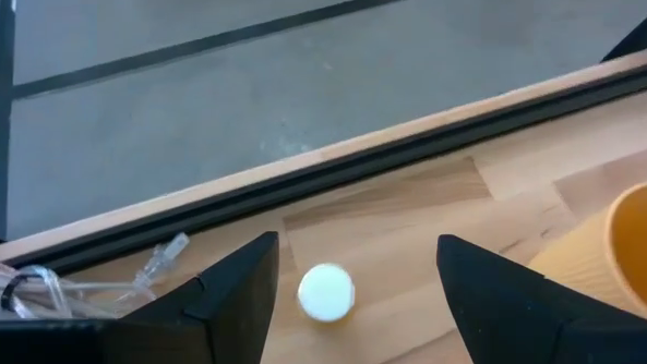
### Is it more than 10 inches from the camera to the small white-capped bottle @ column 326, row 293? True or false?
False.

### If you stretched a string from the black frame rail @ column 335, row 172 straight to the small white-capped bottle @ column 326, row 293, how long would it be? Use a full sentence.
distance from the black frame rail @ column 335, row 172 to the small white-capped bottle @ column 326, row 293 is roughly 5.2 inches

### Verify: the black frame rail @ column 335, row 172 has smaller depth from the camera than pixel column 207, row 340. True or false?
False.

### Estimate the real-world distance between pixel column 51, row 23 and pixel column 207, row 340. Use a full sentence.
The actual distance between pixel column 51, row 23 and pixel column 207, row 340 is close to 80.8 inches.

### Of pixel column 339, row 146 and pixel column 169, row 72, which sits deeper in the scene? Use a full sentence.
For pixel column 339, row 146 versus pixel column 169, row 72, the deeper object is pixel column 169, row 72.

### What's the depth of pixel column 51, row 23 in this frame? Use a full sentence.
Pixel column 51, row 23 has a depth from the camera of 61.7 inches.

